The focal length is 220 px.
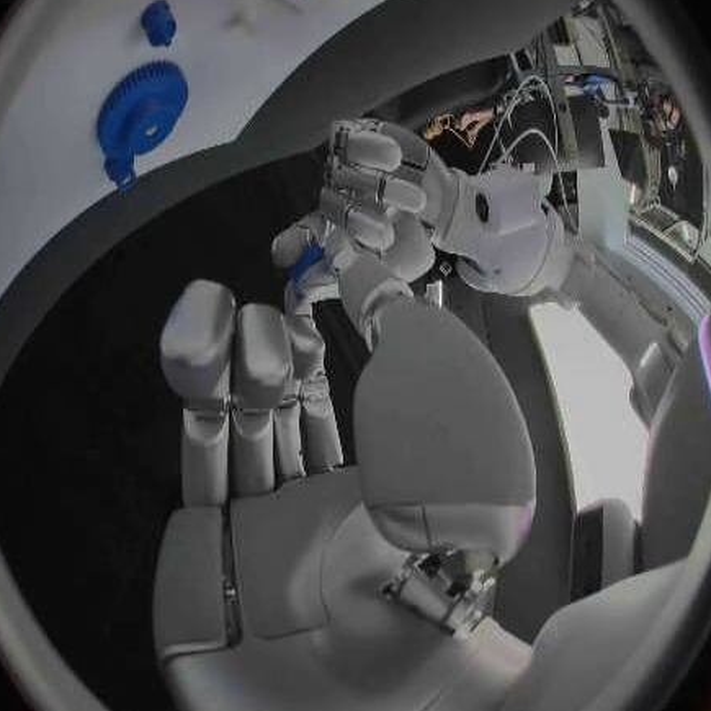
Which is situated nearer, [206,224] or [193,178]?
[193,178]

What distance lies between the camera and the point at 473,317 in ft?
7.42

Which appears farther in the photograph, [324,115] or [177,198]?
[324,115]

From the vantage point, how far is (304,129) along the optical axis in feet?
1.05

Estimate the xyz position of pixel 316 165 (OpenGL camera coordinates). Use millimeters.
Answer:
(-203, 819, -1003)

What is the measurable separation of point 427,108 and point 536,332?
1.78m

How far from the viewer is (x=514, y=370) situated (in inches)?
70.44

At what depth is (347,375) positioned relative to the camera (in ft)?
3.87

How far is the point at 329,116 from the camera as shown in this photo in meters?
0.32

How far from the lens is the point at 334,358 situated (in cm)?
108.2

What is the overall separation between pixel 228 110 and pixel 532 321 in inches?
95.70

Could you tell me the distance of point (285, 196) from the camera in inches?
31.74

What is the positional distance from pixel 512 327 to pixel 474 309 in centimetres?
47.0

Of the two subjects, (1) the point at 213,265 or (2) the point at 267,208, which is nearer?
(1) the point at 213,265

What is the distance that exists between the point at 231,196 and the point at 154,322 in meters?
0.42

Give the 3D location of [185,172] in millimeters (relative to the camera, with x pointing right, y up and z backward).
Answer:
(-196, 170, -173)

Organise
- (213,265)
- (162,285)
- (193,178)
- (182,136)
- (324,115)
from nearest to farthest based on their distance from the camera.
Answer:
(182,136) < (193,178) < (324,115) < (162,285) < (213,265)

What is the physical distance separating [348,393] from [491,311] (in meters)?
1.90

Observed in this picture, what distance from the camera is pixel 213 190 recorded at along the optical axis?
522 millimetres

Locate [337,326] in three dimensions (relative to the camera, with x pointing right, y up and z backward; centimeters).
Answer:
(-9.3, 12.2, -113.2)

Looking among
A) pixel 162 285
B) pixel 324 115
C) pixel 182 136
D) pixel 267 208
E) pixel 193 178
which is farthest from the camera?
pixel 267 208

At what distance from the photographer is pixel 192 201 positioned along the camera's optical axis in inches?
18.29

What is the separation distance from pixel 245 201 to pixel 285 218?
0.20 metres
